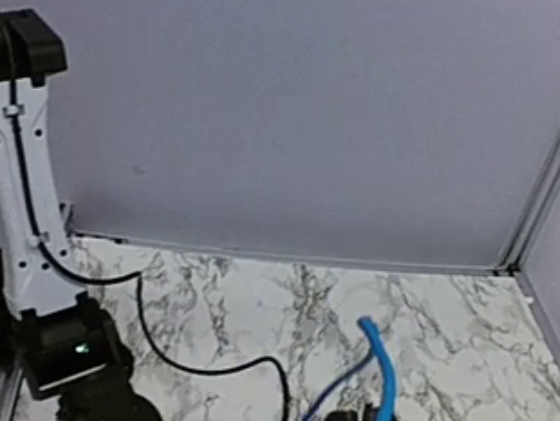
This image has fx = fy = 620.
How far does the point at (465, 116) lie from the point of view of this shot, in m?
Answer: 0.862 metres
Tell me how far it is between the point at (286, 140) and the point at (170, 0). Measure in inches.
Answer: 10.0 inches
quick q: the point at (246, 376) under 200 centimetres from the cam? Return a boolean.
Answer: true
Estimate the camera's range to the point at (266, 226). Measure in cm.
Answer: 96.1 centimetres
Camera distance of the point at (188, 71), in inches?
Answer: 31.4 inches
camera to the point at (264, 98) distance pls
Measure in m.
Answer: 0.827 metres
